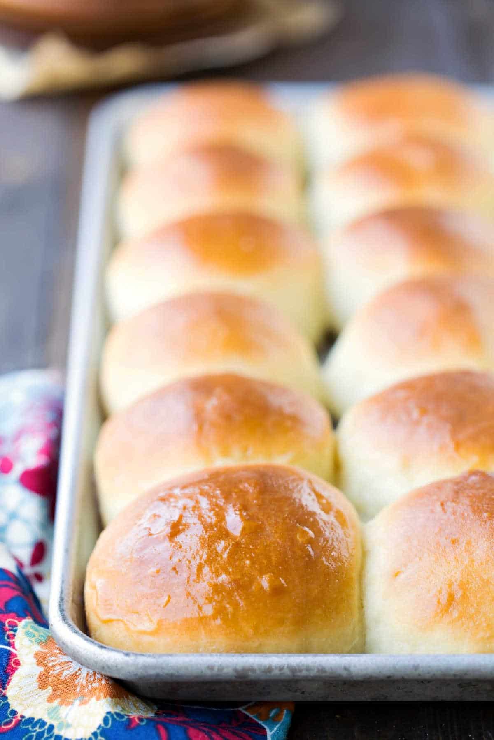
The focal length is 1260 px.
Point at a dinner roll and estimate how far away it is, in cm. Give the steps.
Position in the image: (231, 567)
Edge pixels: (87, 580), (360, 556)
Size in the image = sqrt((360 - 87)^2 + (580 - 556)^2) = 274 px
True size ≈ 7.5 cm
Depth = focal length * true size / size in the image = 1260 * 7.5 / 274 = 34.5 cm
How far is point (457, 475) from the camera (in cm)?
37.4
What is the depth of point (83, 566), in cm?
37.1
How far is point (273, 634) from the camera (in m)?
0.336
